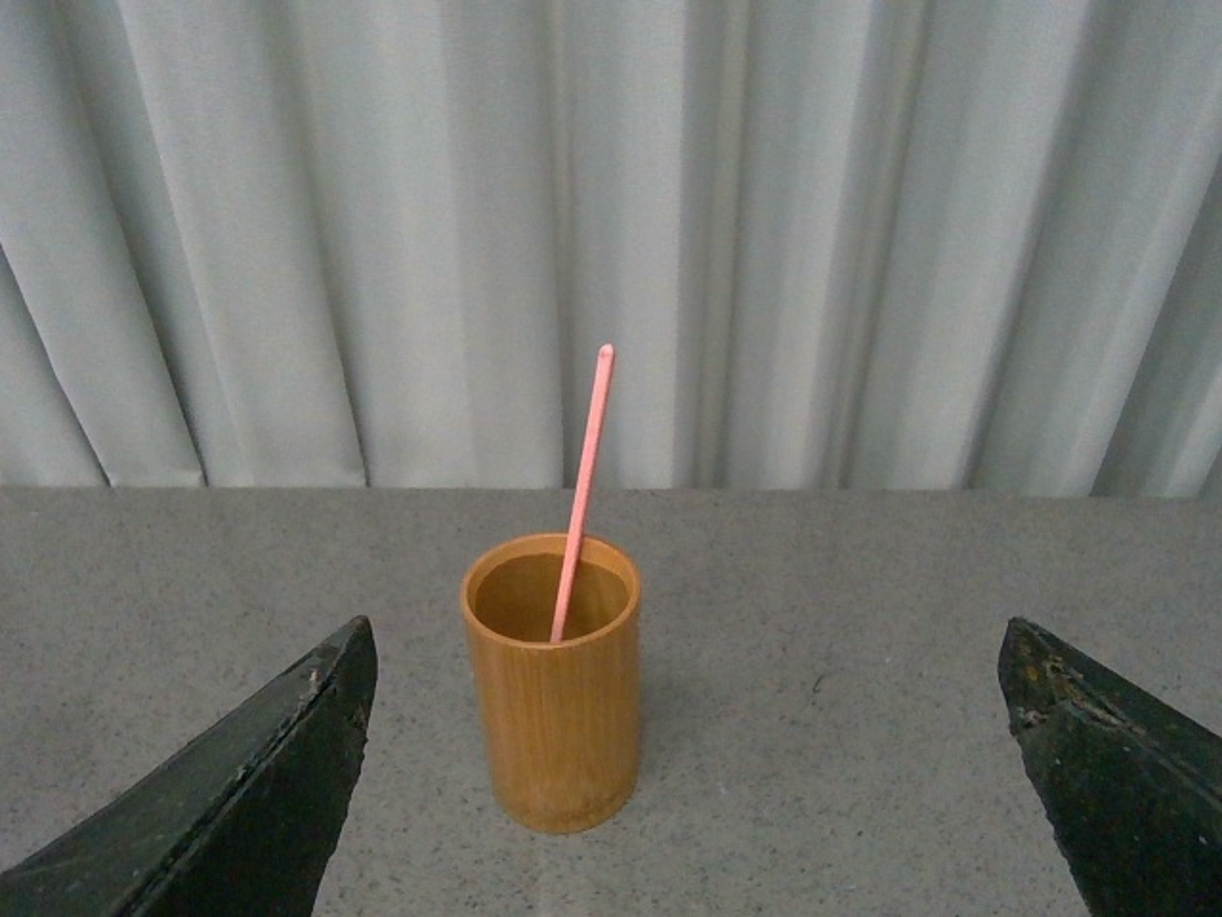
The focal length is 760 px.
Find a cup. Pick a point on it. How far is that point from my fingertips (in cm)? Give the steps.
Where the fingertips would meet: at (670, 638), depth ≈ 10.0 cm
Cup: at (558, 702), depth ≈ 33.0 cm
Forward = object depth - fingertip depth = 33.0 - 10.0 = 23.0 cm
Right of the fingertips ≈ -3.1 cm
Down from the fingertips ≈ 7.9 cm
Total distance = √(forward² + right² + down²) = √(23.0² + (-3.1)² + 7.9²) = 24.5 cm
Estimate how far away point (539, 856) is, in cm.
36.9
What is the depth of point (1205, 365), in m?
0.615
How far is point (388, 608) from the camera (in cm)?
52.5
